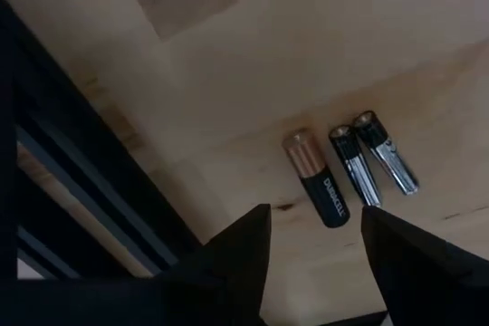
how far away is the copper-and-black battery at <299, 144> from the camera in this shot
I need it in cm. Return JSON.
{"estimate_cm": 12.4}
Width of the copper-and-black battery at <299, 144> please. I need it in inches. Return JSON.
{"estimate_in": 0.5}
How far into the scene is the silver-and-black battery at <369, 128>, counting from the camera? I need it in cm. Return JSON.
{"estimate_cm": 12.0}
